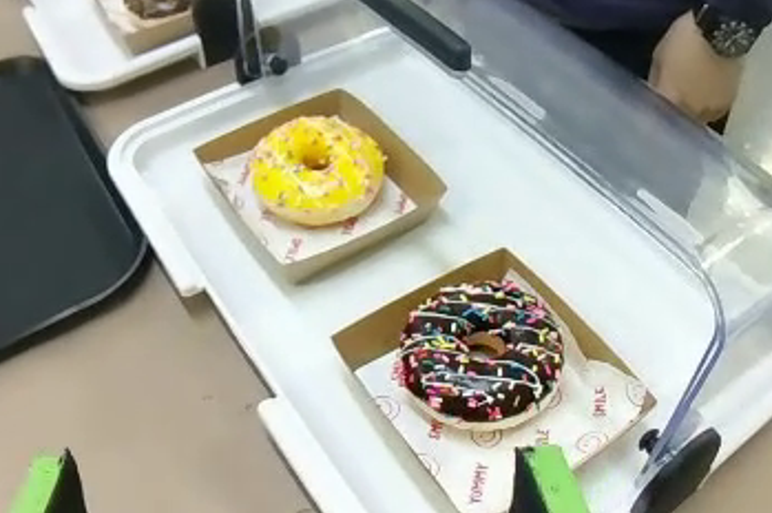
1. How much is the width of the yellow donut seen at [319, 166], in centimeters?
9.0 cm
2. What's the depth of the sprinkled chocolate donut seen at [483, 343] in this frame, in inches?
17.8 in
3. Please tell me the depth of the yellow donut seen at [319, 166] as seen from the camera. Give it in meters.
0.576 m
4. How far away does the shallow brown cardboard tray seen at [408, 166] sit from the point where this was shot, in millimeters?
556 mm
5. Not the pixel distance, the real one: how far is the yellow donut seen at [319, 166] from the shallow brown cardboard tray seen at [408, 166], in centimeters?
6.5 cm
